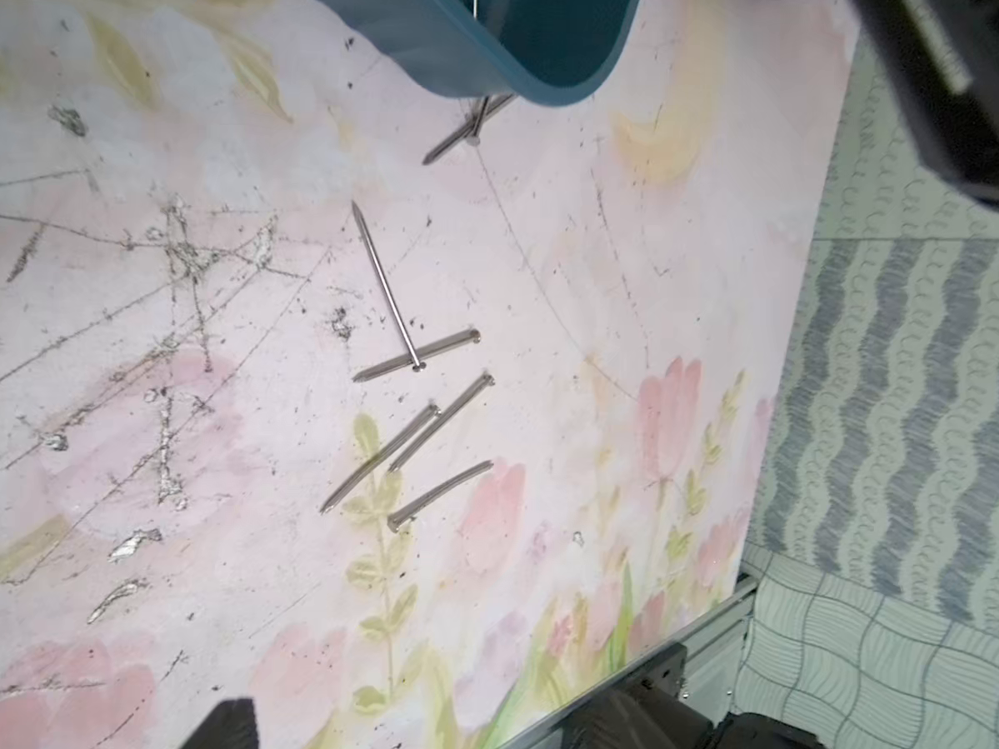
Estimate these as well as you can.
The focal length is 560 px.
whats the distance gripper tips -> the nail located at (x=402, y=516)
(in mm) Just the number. 189
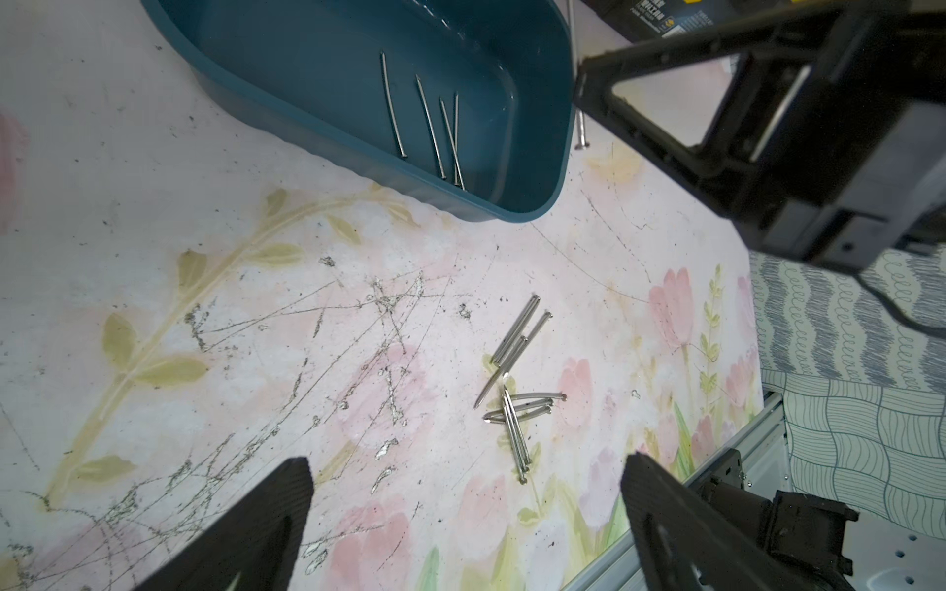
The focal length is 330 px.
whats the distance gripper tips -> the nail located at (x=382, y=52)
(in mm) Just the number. 263
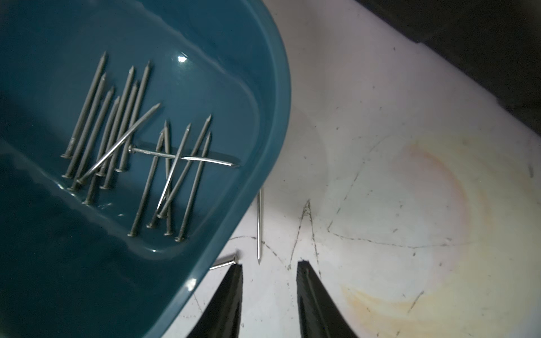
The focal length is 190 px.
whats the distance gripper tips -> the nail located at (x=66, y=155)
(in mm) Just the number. 157
